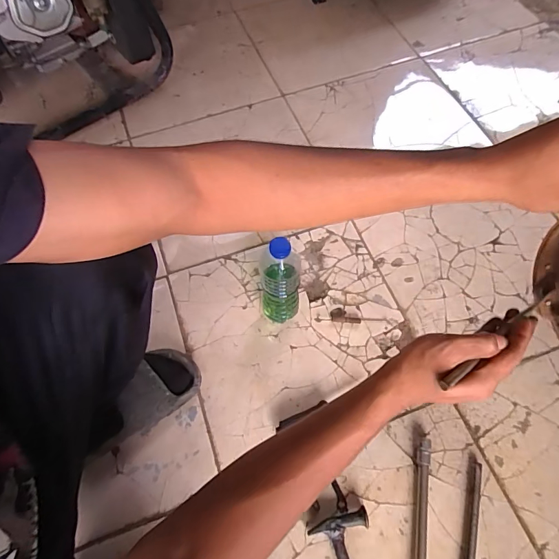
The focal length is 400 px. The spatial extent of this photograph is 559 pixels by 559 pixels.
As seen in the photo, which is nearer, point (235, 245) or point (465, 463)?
point (465, 463)

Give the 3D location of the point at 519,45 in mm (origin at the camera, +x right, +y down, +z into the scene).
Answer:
(623, -607, 1031)

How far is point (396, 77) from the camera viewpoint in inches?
39.34

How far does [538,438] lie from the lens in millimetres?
631

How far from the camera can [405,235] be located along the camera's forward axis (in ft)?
2.633

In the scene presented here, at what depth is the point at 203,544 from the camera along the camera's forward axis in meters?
0.316

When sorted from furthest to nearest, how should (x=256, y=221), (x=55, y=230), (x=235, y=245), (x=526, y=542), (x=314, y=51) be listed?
(x=314, y=51) > (x=235, y=245) > (x=526, y=542) > (x=256, y=221) > (x=55, y=230)

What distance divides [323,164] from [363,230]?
50.8cm

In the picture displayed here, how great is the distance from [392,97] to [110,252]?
2.996 ft

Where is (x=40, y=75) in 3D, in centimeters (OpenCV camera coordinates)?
(-58.4, -50.0, 97.4)

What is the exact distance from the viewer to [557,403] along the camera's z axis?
65.6cm

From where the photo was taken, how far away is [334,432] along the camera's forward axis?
0.360 metres

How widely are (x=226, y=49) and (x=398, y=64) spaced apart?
444 millimetres

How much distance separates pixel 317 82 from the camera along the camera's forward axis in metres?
0.984

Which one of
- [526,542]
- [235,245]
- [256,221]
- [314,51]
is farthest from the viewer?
[314,51]

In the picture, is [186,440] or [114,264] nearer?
[114,264]

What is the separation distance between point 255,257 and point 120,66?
2.115 feet

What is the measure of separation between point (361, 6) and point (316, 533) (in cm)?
123.9

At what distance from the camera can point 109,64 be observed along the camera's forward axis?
998 mm

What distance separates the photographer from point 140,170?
28.6 centimetres

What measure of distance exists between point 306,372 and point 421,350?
0.346m

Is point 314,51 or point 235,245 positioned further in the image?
point 314,51

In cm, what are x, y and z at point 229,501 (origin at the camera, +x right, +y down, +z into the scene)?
(-4.3, 19.1, 34.2)
